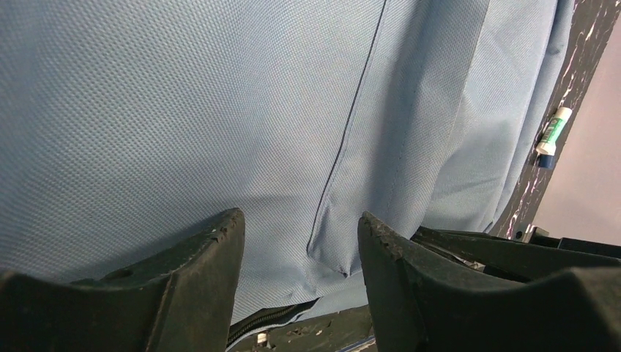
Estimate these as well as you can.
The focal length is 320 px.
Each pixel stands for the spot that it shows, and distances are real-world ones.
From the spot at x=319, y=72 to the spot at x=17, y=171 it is 0.121 m.
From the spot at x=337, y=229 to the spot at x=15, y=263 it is 0.143 m.
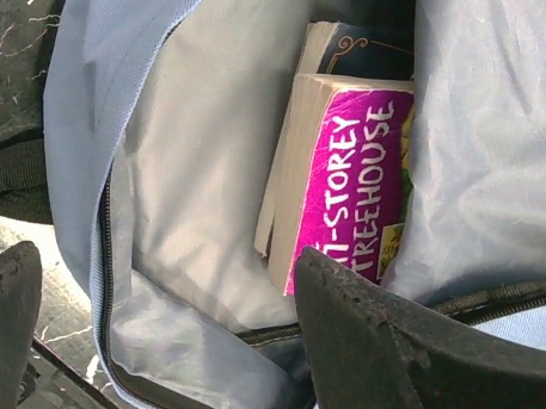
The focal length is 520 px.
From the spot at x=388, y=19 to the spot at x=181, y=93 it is 0.139 m.
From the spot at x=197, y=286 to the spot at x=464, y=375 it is 0.268 m.
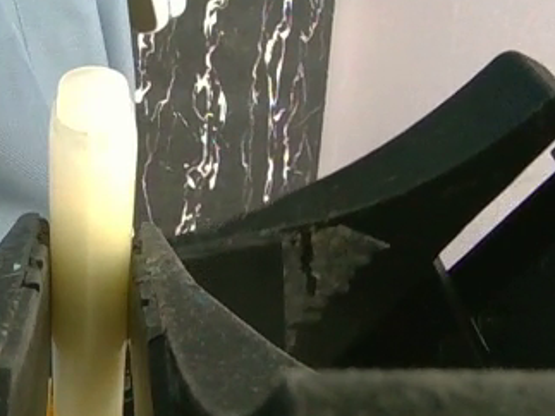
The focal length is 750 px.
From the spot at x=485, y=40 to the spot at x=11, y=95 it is 0.580 m.
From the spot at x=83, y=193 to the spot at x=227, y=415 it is 0.079 m.
